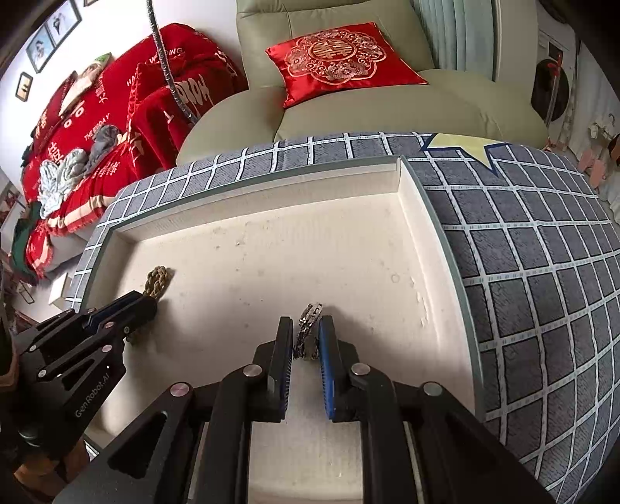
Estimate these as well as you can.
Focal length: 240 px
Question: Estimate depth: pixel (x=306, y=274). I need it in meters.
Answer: 0.153 meters.

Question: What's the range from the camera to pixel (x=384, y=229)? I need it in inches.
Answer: 6.2 inches.

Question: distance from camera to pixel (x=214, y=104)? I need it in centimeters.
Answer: 84.0 centimeters.

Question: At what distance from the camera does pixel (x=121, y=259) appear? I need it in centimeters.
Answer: 20.7 centimeters.

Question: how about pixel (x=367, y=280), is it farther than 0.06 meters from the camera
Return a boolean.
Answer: True

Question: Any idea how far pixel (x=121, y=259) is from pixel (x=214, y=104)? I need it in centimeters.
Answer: 97.6 centimeters.

